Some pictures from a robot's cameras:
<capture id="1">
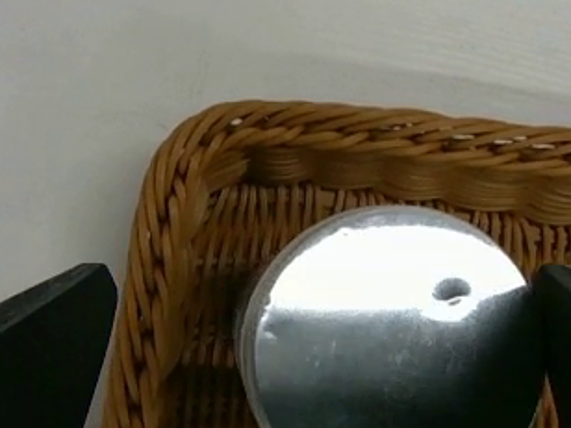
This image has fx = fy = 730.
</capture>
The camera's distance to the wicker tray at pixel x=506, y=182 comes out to 261 mm.
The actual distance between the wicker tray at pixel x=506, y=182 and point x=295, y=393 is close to 157 mm.
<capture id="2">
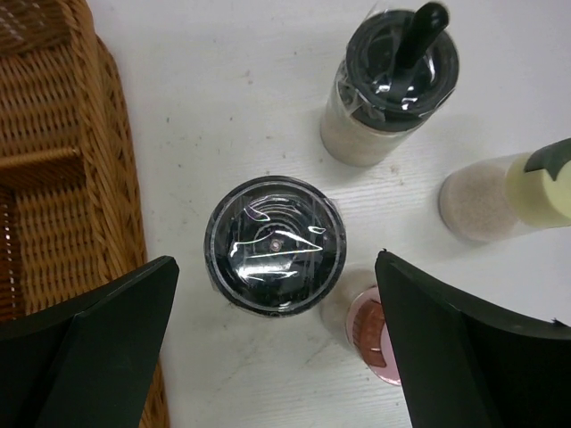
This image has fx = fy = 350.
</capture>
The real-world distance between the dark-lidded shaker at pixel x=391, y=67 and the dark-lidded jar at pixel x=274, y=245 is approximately 115 mm.
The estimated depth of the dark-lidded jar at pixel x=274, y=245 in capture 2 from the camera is 156 mm.
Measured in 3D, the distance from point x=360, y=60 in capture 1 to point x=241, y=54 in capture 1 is 51 mm.
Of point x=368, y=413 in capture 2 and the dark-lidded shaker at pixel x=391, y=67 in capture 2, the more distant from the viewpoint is point x=368, y=413 in capture 2.
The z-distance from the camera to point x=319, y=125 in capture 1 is 241 mm.
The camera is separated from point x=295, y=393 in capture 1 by 133 mm.
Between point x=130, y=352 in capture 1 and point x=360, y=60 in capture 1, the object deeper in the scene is point x=360, y=60 in capture 1.
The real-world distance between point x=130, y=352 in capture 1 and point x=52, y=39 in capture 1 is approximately 144 mm.
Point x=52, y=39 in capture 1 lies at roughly 300 mm from the camera.
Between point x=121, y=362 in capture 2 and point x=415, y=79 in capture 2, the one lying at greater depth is point x=415, y=79 in capture 2.
